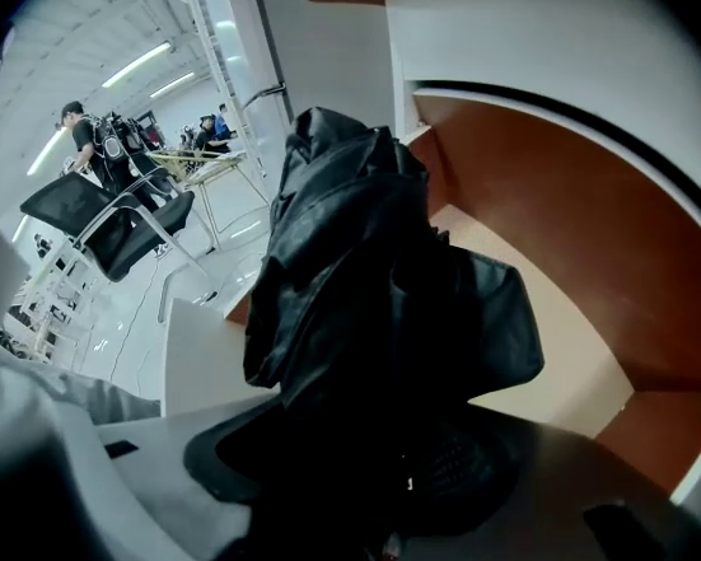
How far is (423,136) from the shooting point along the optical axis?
5.28 inches

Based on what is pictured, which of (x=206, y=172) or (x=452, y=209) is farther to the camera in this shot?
(x=206, y=172)

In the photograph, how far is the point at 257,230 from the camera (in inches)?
48.38

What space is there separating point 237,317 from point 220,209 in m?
1.901

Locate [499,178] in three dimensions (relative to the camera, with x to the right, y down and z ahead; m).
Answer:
(0.110, -0.077, 0.114)

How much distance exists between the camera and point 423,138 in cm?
13.5

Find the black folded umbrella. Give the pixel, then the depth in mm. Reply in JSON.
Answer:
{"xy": [375, 270], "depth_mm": 65}

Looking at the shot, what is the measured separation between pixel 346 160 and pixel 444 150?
0.132 metres

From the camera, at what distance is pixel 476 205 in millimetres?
157

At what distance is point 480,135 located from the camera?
0.101m

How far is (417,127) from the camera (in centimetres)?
13.3

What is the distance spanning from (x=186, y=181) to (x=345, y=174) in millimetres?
1264

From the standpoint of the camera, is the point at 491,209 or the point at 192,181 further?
the point at 192,181

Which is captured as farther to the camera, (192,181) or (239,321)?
(192,181)

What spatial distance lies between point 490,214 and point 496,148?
0.214 ft

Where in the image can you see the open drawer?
(555, 345)

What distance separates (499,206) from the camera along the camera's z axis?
0.437 ft

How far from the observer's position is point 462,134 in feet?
0.368

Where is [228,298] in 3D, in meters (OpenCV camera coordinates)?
(-0.626, 0.084, 0.888)
